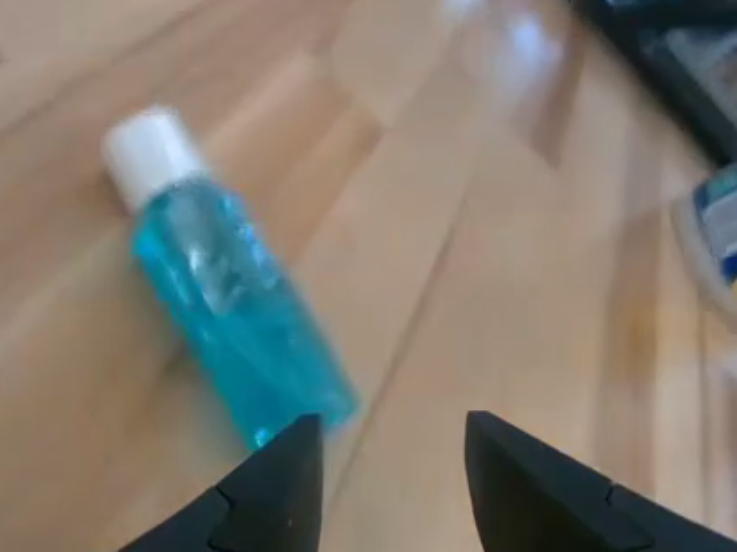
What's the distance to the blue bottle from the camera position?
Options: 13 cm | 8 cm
13 cm
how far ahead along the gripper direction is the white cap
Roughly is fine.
5 cm
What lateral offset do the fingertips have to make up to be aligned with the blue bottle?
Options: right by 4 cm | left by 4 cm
left by 4 cm
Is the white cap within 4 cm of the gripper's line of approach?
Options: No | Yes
No
